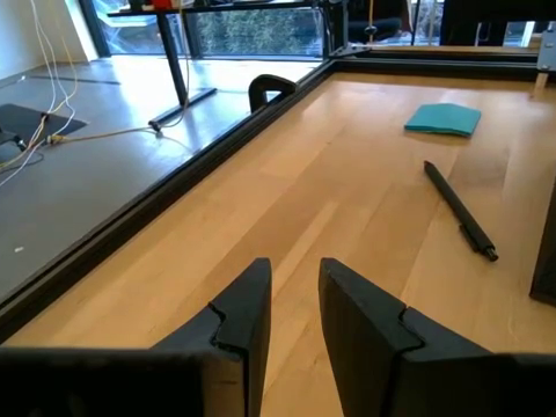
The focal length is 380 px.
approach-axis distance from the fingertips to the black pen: 8.2 inches
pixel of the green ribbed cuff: Not in frame
